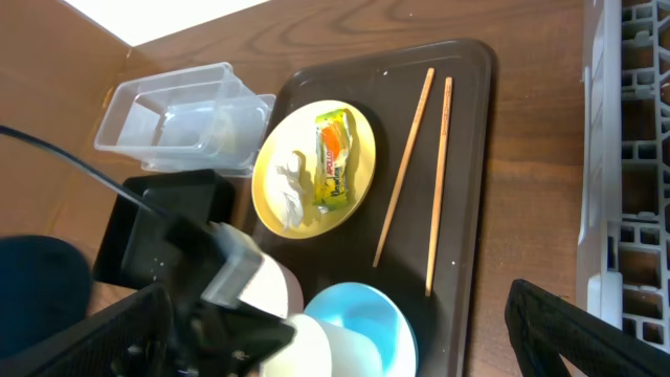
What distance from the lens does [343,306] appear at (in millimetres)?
329

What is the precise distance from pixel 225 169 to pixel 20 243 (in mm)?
359

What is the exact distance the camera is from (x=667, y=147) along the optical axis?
257mm

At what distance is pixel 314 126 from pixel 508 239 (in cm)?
27.1

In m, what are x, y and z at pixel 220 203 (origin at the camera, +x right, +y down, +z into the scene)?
(-0.158, 0.024, 0.482)

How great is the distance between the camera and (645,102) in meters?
0.28

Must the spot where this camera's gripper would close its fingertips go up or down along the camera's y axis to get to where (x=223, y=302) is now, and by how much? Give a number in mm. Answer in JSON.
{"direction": "down", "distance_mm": 42}

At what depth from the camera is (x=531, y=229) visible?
11.64 inches

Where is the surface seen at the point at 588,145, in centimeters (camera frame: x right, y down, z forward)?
(20.0, -3.3, 26.1)

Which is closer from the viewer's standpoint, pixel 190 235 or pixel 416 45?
pixel 190 235

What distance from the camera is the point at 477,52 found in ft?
1.23

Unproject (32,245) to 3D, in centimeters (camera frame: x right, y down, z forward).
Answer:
(-13.8, 2.7, 15.5)

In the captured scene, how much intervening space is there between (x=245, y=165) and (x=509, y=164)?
34.3 cm

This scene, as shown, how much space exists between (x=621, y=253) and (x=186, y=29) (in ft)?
2.87

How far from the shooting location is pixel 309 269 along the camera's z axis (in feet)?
1.31

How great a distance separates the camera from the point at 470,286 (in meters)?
0.30

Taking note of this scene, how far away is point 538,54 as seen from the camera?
34.2 cm

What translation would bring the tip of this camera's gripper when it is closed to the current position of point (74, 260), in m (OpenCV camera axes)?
(-0.124, 0.000, 0.067)

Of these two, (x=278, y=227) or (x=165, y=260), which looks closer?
(x=278, y=227)

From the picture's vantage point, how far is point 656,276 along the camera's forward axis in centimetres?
23.9

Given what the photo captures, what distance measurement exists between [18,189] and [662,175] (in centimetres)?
110.2

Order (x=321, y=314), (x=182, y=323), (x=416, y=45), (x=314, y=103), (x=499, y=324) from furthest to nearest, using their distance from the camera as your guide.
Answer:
(x=314, y=103) → (x=416, y=45) → (x=321, y=314) → (x=499, y=324) → (x=182, y=323)

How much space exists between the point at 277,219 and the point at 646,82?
1.278 feet

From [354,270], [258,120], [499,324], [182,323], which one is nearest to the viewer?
[182,323]

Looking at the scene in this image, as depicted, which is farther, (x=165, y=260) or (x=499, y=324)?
(x=165, y=260)

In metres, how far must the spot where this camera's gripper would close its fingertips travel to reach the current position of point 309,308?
0.25

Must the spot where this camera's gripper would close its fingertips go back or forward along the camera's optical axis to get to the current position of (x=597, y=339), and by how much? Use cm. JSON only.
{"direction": "back", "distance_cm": 3.1}
